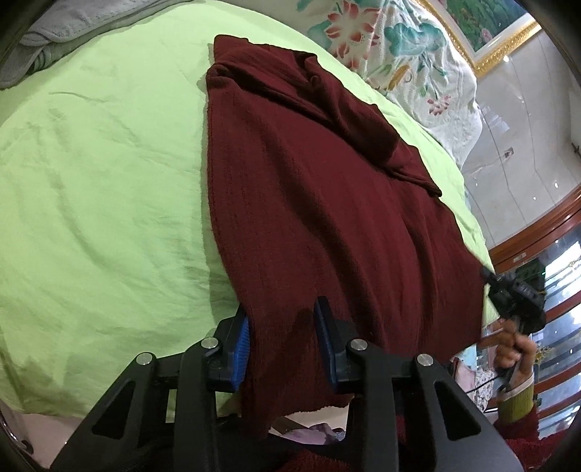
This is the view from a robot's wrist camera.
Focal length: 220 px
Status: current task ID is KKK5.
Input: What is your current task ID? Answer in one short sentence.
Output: My current task ID is KKK5.
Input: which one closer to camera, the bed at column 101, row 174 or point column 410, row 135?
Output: the bed at column 101, row 174
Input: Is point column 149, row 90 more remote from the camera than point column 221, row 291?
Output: yes
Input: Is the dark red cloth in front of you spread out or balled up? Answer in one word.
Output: Spread
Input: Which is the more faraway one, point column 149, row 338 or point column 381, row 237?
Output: point column 381, row 237
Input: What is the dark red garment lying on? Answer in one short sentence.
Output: The dark red garment is lying on a light green sheet.
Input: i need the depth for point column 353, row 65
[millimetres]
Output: 497 mm
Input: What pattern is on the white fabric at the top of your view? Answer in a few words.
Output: Colourful flowers and leaves
